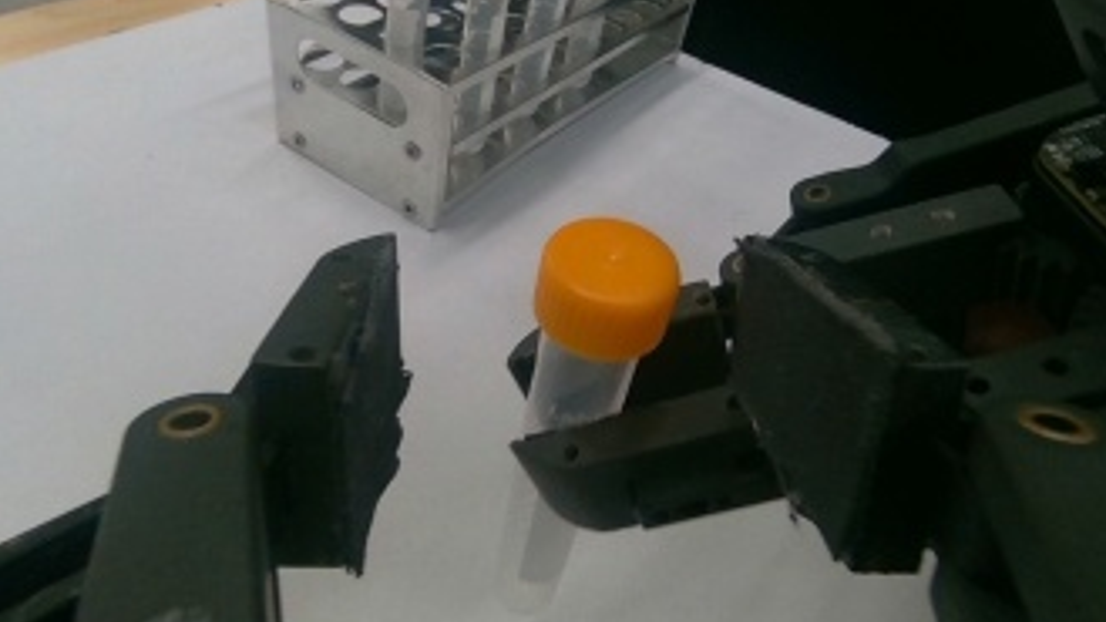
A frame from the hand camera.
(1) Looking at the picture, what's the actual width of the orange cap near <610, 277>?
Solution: 2.1 centimeters.
